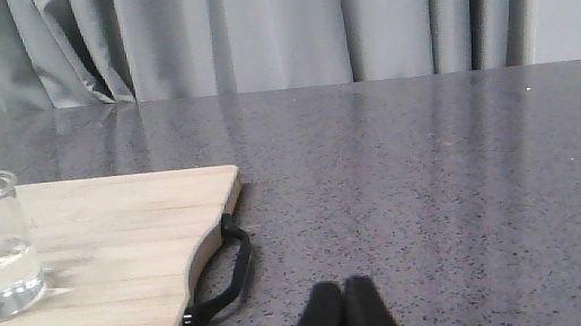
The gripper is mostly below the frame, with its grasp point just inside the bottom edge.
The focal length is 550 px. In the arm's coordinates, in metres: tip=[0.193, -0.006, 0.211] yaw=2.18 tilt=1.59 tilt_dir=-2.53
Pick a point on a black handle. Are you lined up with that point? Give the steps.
Black handle: pixel (241, 264)
Going straight down, the gripper lands: below the picture
Error right in the picture: about -0.070 m
Error up in the picture: about 0.173 m
Picture right, in the arm's axes = (cos(yaw), sin(yaw)) = (cos(2.18), sin(2.18)) = (-0.572, 0.820)
Picture up, in the arm's axes = (-sin(yaw), cos(yaw)) = (-0.820, -0.572)
Move = error right * picture right + error up * picture up = -0.070 * (-0.572, 0.820) + 0.173 * (-0.820, -0.572) = (-0.102, -0.156) m
Goal = tip + move = (0.193, -0.006) + (-0.102, -0.156) = (0.091, -0.162) m
Distance to move = sqrt((-0.102)^2 + (-0.156)^2) = 0.186 m
Lined up (within 0.02 m)? 0.186 >= 0.02, so no
